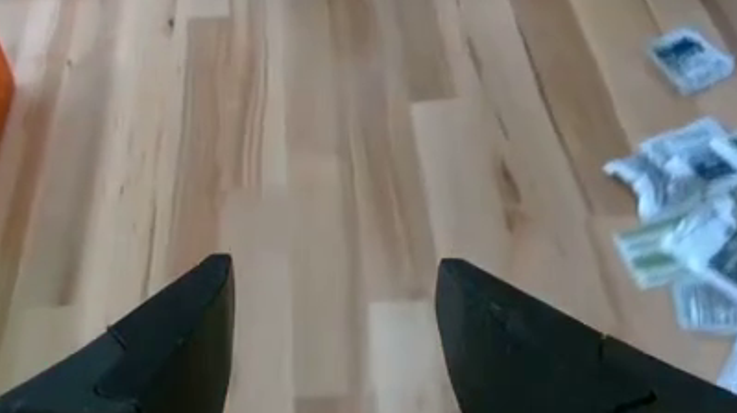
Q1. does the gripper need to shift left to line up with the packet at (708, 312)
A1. no

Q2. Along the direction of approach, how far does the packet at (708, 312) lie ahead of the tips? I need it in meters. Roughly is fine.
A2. about 0.18 m

